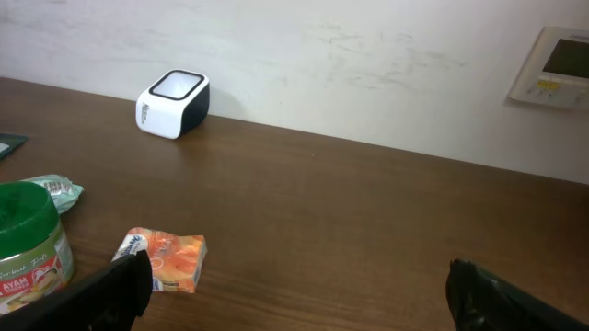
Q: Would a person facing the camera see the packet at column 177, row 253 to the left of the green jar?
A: yes
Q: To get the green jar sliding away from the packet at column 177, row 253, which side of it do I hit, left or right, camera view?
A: right
